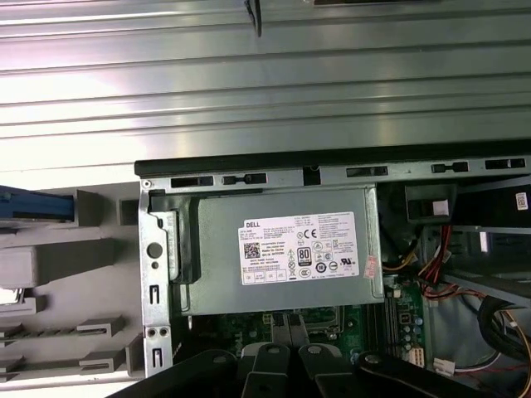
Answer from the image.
Operator: As the image shows it, is the power supply left or right of the grey fixture?
Robot: Right
Operator: Suppose the fingers open to 4 inches. Is the power supply too wide to slip between them?
Robot: No
